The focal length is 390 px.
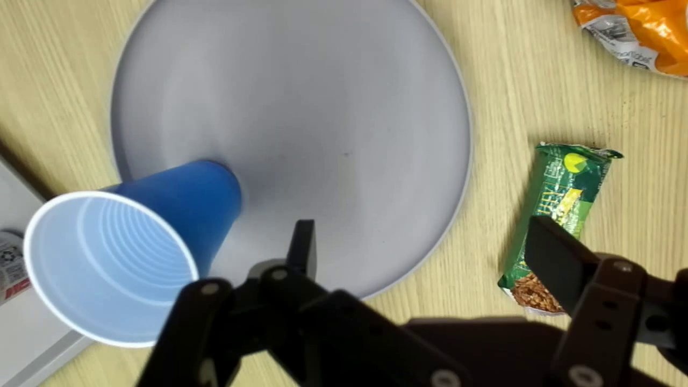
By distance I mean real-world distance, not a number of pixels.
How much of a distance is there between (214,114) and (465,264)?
227 mm

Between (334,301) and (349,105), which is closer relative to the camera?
(334,301)

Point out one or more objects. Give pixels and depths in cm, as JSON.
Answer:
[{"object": "green snack bar", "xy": [572, 183], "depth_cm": 26.6}, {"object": "grey plate", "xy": [333, 97], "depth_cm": 28.3}]

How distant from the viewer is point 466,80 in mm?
275

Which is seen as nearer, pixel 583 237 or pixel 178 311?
pixel 178 311

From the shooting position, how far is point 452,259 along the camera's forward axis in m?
0.32

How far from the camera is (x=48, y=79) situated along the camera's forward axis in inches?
11.83

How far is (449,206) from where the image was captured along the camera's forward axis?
0.29m

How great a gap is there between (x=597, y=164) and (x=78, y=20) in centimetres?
37.9

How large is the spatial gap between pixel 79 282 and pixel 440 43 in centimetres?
26.5

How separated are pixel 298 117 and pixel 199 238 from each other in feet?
0.39

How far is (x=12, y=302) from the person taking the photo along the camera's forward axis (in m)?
0.36

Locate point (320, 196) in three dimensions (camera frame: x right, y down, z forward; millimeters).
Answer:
(-21, 6, 306)

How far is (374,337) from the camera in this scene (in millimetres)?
81

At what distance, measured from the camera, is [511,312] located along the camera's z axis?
1.066ft

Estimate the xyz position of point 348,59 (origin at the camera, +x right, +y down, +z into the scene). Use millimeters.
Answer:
(0, -90, 274)

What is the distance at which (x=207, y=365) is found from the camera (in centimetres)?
8.4
